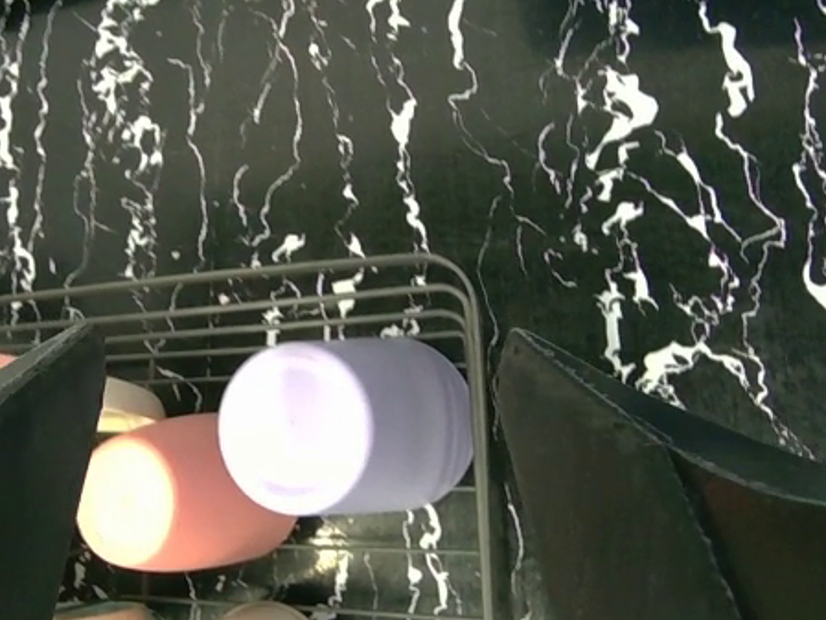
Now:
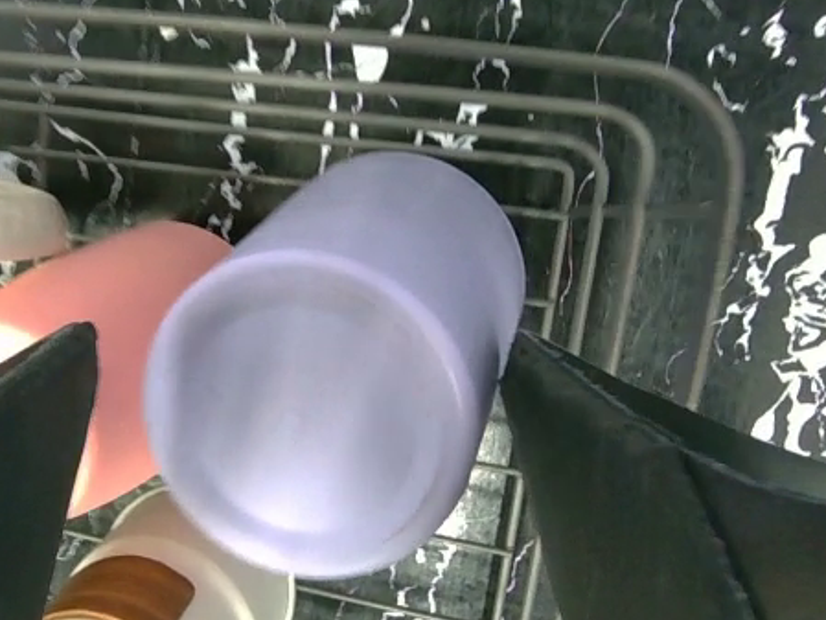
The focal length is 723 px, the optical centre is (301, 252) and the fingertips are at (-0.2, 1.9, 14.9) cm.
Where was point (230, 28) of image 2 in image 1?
[260, 272]
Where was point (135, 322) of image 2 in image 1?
[200, 443]
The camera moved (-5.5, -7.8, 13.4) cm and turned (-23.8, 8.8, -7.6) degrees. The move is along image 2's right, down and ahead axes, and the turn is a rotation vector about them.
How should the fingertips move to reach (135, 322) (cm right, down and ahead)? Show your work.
Match in image 1: (200, 443)
Lens distortion: small
Corrected for the turn = (200, 443) rotated by (23.8, -8.8, 7.6) degrees = (80, 116)
Disparity in y = 116 − 322 = -206 px
Pixels from centre = 116 − 252 = -136 px
Depth = (focal length × move down − pixels from centre × move ahead) / disparity = (723 × (-7.8) − (-136) × 13.4) / (-206) = (-5639.4 − (-1822.4)) / (-206) = -3817 / (-206) = 18.5 cm
Right of the camera = (x − centre x) × depth / focal length = (135 − 301) × 18.5 / 723 = -4.2 cm
Down from the camera = (y − centre y) × depth / focal length = (322 − 252) × 18.5 / 723 = 1.8 cm
Offset = (right, down, depth) − fingertips = (-4.2, 1.8, 18.5) − (-0.2, 1.9, 14.9) = (-4.0, -0.1, 3.6) cm
Would the fingertips close on that exact spot? no
